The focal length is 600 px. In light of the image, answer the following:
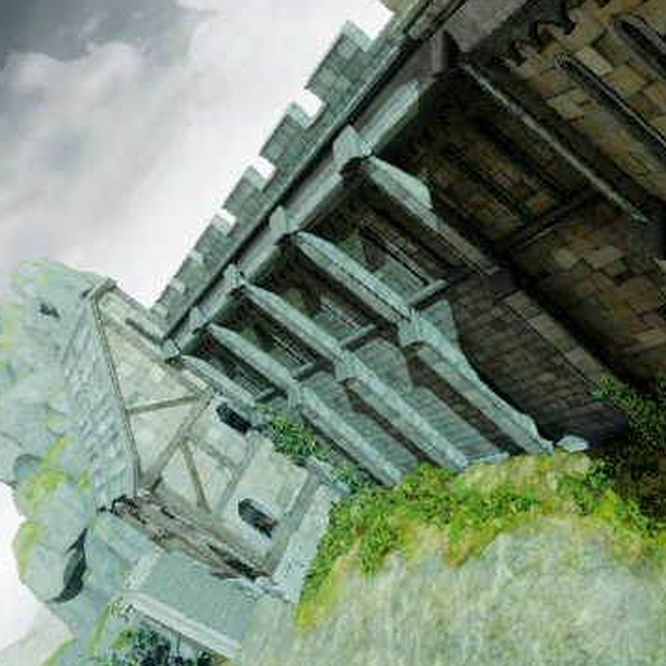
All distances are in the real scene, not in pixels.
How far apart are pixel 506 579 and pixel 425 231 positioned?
8.50 meters

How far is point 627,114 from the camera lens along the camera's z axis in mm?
7398

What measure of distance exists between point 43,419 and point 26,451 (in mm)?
2107

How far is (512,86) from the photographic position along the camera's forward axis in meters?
8.24

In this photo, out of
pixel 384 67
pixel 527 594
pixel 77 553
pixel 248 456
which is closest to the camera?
pixel 384 67

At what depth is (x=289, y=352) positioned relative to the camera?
70.0 feet

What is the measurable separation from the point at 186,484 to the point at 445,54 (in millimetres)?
19902

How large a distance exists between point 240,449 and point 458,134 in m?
17.5

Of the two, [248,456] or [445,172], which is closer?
[445,172]

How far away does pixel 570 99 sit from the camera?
7.79m

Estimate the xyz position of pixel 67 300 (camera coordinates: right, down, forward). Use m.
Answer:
(-23.79, -3.31, 54.35)

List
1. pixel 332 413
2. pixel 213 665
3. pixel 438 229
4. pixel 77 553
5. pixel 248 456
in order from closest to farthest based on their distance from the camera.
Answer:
pixel 438 229 < pixel 332 413 < pixel 248 456 < pixel 213 665 < pixel 77 553

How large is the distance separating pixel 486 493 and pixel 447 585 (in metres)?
2.53

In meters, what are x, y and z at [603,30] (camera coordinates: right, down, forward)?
(3.14, -3.50, 6.32)

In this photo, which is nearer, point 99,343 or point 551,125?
point 551,125

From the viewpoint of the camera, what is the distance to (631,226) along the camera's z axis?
31.2 ft

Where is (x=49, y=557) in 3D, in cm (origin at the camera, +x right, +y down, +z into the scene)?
(-1549, 1183, 3563)

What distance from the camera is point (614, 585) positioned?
13157 mm

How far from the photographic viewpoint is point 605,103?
7339 millimetres

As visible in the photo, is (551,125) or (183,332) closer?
(551,125)

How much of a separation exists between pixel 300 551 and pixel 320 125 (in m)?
16.3

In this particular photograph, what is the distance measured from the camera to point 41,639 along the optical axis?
3165 inches

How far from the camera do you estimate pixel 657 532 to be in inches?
511
